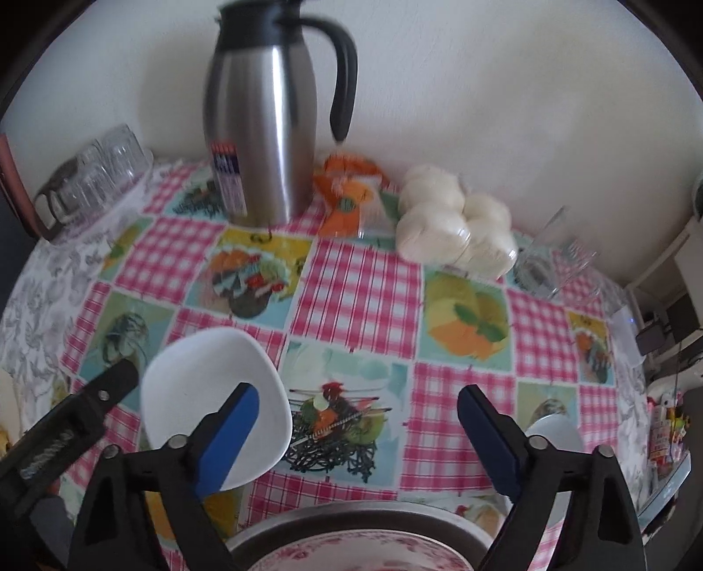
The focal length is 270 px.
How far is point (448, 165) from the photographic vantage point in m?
0.364

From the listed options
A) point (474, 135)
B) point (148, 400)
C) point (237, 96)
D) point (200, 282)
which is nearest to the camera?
point (148, 400)

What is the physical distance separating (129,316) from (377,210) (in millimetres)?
316

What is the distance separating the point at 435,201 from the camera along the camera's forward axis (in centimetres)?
26.8

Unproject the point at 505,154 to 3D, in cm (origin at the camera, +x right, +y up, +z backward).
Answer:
(23.1, 24.0, -32.0)

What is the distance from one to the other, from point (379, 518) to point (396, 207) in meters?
0.345

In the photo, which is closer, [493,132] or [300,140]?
[300,140]

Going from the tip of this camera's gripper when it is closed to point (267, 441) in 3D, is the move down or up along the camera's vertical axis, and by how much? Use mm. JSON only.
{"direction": "down", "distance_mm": 51}

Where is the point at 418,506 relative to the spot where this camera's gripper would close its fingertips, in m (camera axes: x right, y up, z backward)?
(0.040, -0.093, -0.011)

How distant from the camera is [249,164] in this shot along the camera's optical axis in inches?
9.04

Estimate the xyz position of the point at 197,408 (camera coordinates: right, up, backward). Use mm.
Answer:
(-142, -88, -201)

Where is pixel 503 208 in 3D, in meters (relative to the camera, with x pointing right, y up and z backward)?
(0.185, 0.127, -0.287)

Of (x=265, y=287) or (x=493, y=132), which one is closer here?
(x=265, y=287)

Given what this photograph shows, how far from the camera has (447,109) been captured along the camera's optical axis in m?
0.286

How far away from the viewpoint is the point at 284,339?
0.815 feet

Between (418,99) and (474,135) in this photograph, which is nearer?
(418,99)

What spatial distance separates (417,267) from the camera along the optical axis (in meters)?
0.312

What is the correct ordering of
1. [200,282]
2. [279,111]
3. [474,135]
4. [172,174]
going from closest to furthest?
[279,111] < [200,282] < [474,135] < [172,174]

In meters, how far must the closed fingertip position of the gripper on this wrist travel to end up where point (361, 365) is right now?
0.119

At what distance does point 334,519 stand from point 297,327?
17.4 cm

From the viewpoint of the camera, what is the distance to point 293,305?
26.6cm

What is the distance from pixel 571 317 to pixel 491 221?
0.699 feet

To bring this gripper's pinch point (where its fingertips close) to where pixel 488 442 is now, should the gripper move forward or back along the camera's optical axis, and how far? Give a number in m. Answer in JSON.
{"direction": "back", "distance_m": 0.048}

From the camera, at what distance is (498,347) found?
27.4 cm

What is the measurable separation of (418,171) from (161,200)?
381 millimetres

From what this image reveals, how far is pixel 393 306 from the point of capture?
28.0 centimetres

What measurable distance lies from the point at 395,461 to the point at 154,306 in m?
0.295
